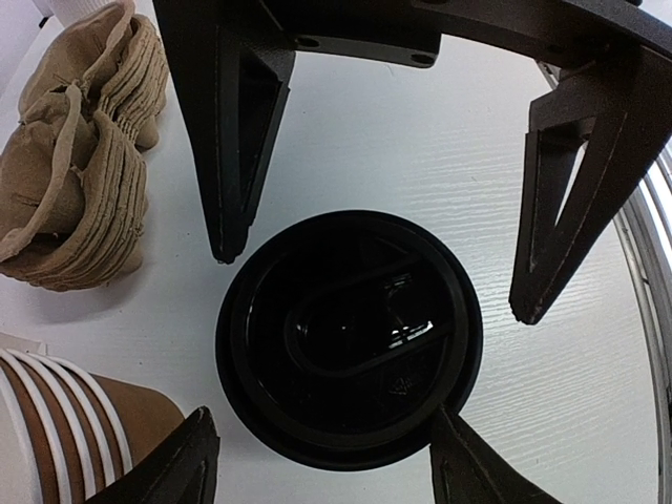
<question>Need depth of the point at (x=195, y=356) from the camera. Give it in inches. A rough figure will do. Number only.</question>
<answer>8</answer>
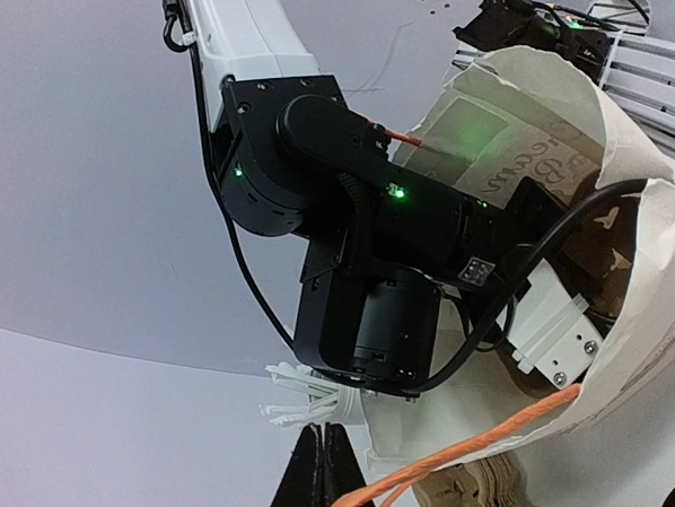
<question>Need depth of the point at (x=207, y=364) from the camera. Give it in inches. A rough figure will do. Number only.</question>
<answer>31</answer>
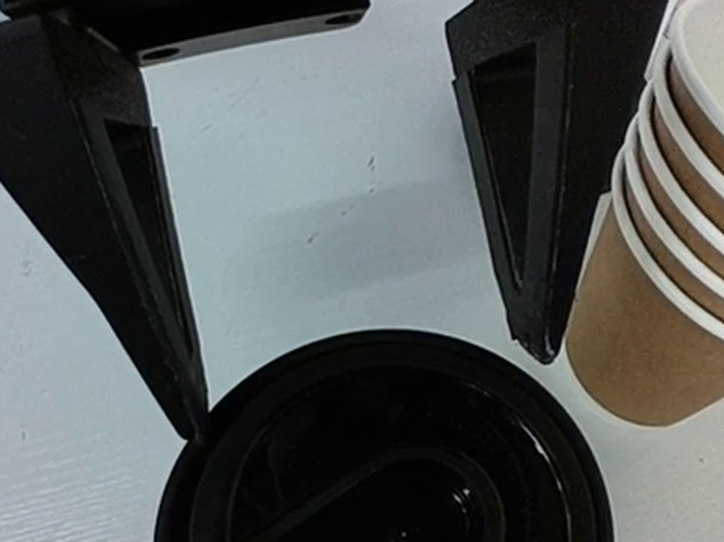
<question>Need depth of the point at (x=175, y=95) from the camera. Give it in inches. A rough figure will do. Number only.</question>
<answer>12</answer>
